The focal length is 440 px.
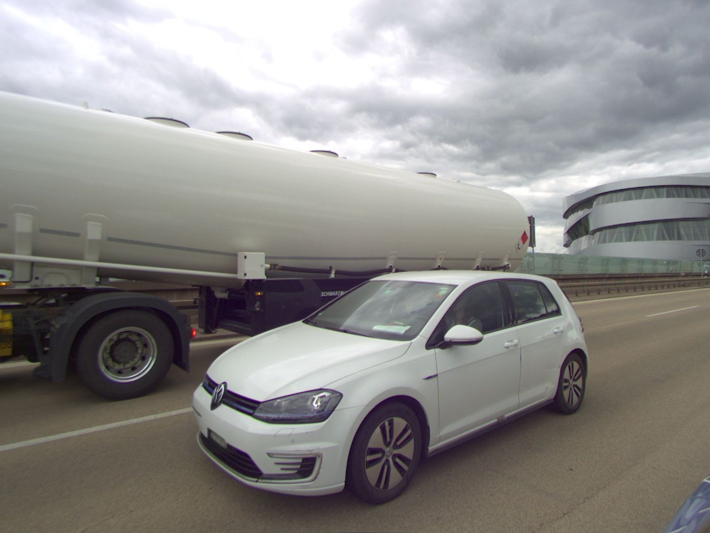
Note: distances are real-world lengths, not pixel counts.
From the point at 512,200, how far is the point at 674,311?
855cm

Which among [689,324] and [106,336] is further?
[689,324]

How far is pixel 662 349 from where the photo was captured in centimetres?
781

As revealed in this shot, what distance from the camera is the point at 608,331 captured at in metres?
9.93

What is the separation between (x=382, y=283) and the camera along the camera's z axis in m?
4.77

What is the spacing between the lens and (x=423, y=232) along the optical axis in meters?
8.09

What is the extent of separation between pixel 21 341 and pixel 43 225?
4.25 feet

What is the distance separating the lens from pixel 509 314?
428cm

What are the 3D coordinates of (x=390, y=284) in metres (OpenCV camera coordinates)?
(0.38, 0.18, 4.60)

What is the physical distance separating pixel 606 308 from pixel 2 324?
1644cm

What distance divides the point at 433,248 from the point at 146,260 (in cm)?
497

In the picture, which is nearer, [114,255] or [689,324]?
[114,255]

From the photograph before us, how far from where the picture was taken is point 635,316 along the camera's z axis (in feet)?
42.3

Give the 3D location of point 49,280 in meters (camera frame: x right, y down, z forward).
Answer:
(-3.00, 0.13, 4.41)

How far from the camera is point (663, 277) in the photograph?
1099 inches

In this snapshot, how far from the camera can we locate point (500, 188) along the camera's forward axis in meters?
10.9

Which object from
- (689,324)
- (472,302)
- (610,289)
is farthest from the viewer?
(610,289)

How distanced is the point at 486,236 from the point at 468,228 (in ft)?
2.23

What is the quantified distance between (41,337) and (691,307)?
19248mm

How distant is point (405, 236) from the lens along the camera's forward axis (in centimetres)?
782

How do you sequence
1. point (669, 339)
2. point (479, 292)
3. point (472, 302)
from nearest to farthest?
point (479, 292), point (472, 302), point (669, 339)

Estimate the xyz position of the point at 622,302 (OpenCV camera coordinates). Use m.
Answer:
(10.73, 1.40, 17.47)
